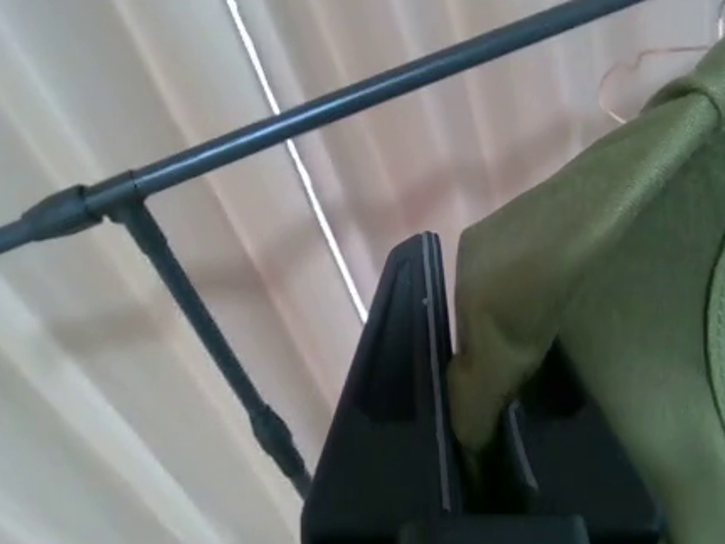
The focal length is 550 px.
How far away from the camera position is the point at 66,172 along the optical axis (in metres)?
0.69

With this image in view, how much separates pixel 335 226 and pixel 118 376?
16.15 inches

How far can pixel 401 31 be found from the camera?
667 millimetres

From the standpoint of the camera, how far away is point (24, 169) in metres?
0.69

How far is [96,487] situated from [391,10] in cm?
90.1

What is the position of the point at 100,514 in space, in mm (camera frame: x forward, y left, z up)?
(1009, 472, -437)

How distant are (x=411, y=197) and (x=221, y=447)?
534 mm

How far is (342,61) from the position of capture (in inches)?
26.48

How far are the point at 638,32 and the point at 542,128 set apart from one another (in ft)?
0.56

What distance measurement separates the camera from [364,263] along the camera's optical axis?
31.93 inches

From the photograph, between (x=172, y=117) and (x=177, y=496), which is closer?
(x=172, y=117)

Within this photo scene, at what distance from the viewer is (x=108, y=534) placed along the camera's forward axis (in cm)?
103.8

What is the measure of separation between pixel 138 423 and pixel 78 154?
447mm

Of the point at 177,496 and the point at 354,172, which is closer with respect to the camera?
the point at 354,172

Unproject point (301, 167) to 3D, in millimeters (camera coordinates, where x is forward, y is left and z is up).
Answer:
(729, 81, 137)

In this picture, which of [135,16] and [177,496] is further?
[177,496]

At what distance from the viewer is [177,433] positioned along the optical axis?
0.93m

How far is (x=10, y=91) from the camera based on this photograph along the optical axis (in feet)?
2.13

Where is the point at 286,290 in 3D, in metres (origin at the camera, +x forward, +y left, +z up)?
(0.810, 0.112, -0.027)

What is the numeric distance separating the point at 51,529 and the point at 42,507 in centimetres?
6.3

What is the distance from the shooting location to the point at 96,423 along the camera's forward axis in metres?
0.90
